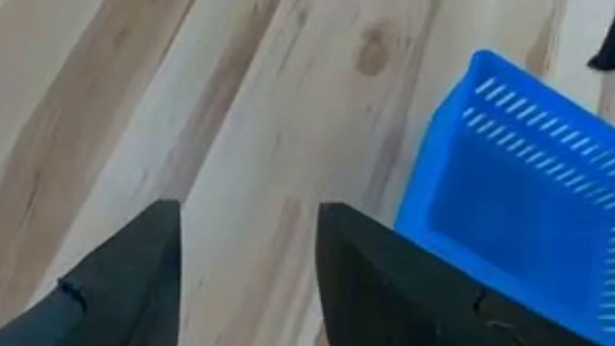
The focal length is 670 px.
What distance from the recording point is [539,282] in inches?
16.29

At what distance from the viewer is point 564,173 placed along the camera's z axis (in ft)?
1.409

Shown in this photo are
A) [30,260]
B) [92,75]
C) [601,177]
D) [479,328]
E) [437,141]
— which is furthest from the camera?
[601,177]

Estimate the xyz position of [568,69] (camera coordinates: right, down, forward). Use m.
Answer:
(0.174, -0.072, 0.484)

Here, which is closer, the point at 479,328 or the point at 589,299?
the point at 479,328

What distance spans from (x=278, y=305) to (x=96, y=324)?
29.1 centimetres

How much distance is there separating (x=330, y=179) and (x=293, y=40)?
86mm

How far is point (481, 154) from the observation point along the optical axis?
1.391 ft

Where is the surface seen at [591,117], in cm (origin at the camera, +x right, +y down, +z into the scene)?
(15.0, -3.1, 38.7)

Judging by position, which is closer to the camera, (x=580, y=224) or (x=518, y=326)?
(x=518, y=326)

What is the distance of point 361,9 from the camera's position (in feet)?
1.399

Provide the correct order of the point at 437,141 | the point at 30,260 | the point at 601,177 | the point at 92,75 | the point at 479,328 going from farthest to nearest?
the point at 601,177 > the point at 437,141 > the point at 92,75 > the point at 30,260 > the point at 479,328

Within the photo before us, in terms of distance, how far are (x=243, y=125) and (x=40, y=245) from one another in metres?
0.126

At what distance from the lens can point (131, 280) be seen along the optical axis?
74 millimetres

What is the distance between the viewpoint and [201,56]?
1.215ft

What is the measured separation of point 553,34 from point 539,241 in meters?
0.155

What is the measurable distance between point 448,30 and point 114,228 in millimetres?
255

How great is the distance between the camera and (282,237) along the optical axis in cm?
36.1

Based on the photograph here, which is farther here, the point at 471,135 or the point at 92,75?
the point at 471,135

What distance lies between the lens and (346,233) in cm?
9.5

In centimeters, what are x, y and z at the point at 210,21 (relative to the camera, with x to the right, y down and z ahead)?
(-5.6, -8.7, 37.9)

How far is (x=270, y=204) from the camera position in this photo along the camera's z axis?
14.29 inches

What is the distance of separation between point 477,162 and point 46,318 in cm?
37.8
